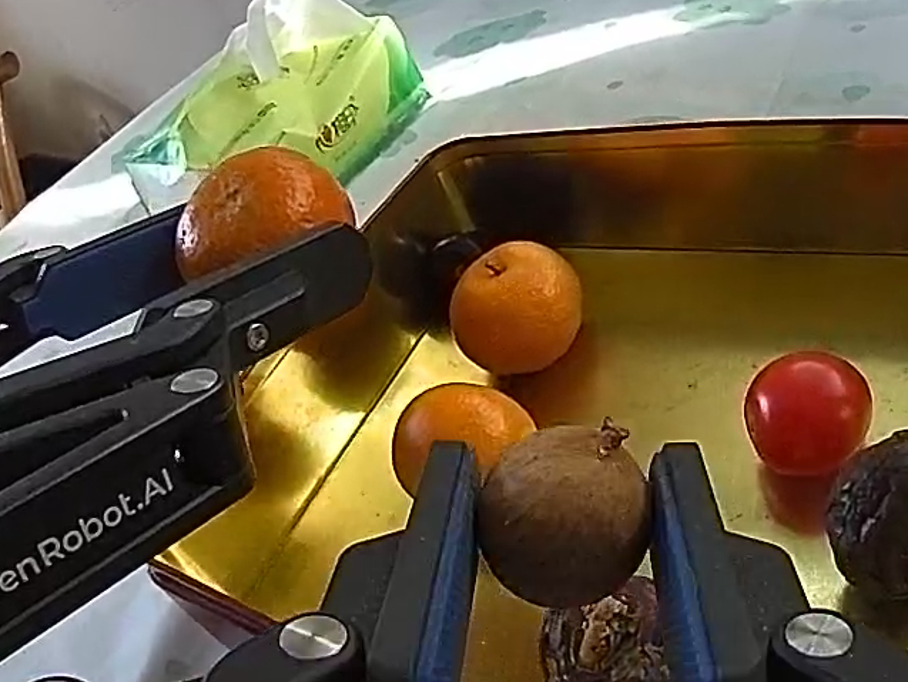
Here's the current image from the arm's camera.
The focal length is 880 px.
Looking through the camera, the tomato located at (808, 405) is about 0.19 metres away.
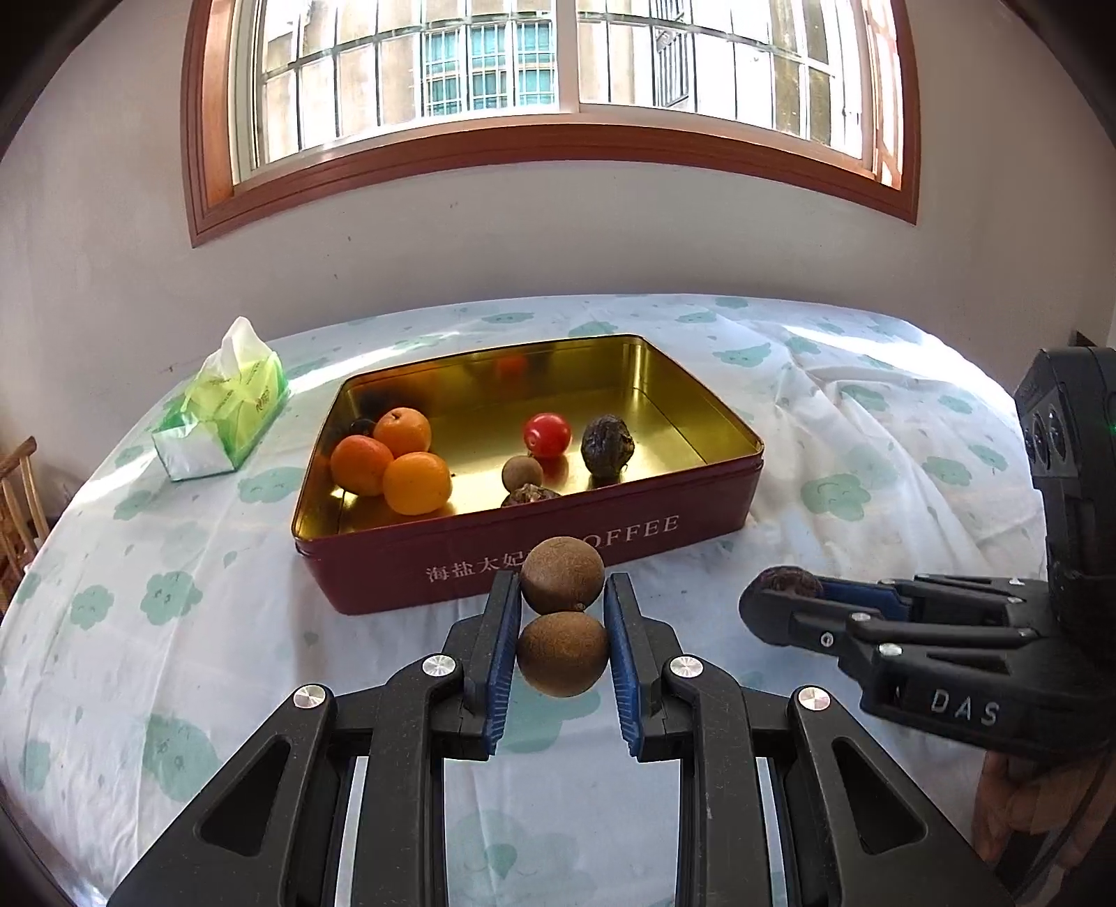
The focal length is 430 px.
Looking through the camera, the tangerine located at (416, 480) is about 0.23 metres away.
